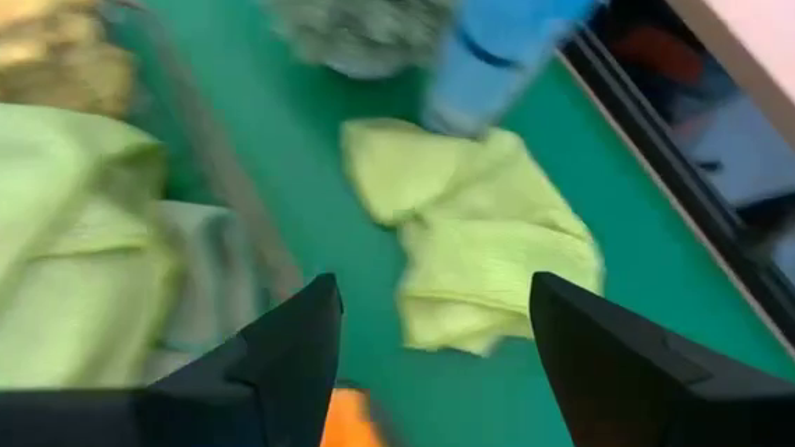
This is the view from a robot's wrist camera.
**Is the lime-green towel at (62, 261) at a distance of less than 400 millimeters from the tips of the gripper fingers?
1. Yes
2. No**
1

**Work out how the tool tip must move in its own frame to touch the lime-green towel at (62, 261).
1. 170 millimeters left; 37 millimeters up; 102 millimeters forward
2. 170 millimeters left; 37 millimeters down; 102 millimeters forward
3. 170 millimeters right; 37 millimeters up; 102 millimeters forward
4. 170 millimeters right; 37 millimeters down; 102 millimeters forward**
2

